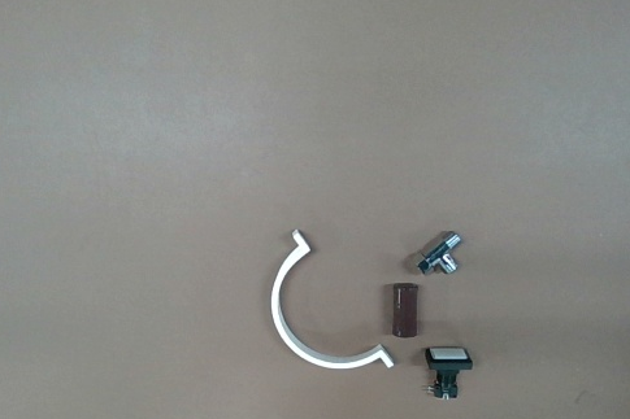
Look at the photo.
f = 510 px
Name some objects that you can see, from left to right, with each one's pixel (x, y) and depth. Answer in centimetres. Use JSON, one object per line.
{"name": "white curved plastic piece", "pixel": [377, 353], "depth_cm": 61.2}
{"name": "brown cylinder", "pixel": [405, 295], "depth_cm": 59.4}
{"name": "black clamp mount", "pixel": [447, 362], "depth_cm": 59.7}

